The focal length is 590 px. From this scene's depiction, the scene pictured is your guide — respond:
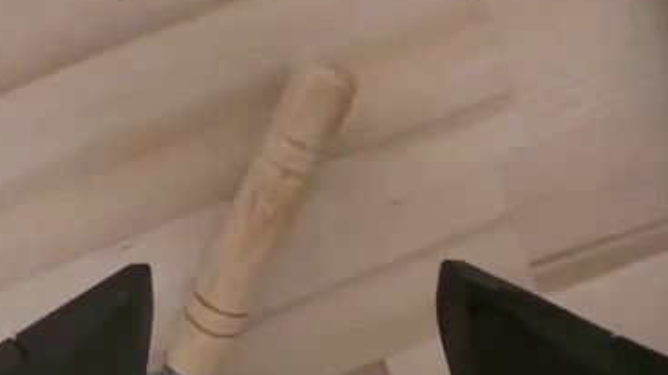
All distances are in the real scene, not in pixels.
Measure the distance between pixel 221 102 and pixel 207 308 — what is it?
0.057m

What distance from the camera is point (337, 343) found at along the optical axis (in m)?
0.179

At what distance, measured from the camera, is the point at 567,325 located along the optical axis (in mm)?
85

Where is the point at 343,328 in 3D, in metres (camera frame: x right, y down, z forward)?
(0.002, 0.042, 0.178)

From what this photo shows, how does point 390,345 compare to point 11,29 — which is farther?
point 390,345

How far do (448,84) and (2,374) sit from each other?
13.7 centimetres

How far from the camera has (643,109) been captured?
178 millimetres

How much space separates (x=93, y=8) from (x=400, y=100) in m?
0.088

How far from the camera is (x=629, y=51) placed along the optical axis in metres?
0.174

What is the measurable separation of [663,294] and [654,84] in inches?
2.48

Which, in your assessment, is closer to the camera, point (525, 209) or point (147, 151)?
point (147, 151)

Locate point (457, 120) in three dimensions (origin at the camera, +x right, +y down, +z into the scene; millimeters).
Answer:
(33, -19, 171)

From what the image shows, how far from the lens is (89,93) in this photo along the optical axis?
6.02 inches

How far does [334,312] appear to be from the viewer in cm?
17.7

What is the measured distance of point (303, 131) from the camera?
0.142m

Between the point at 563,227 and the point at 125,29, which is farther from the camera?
the point at 563,227

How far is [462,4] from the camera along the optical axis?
0.539 ft

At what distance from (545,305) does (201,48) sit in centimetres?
10.8

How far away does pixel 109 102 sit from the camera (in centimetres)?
15.4

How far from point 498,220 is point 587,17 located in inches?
2.37

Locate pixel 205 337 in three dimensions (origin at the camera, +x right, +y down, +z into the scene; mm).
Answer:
(-36, 42, 159)
